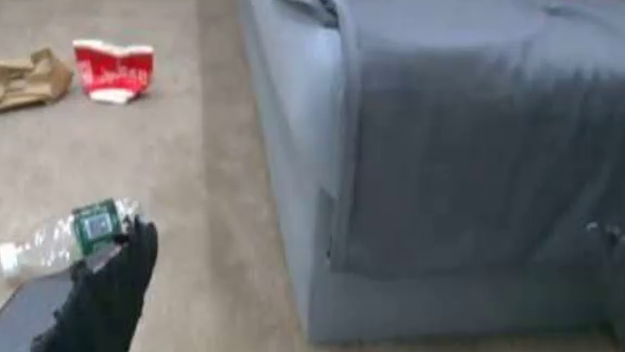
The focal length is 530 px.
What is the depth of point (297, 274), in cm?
71.8
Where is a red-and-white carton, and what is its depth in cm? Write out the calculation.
Location: (113, 70)
Edge pixels: (77, 68), (152, 77)
Size in pixels = √((152 - 77)² + (77 - 68)²) = 76 px
Real size ≈ 15.5 cm
Distance = focal length × real size / size in pixels = 530 × 15.5 / 76 = 108.1 cm
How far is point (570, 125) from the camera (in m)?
0.552
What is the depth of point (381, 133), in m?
0.497
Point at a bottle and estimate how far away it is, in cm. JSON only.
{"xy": [69, 235], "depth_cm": 71.2}
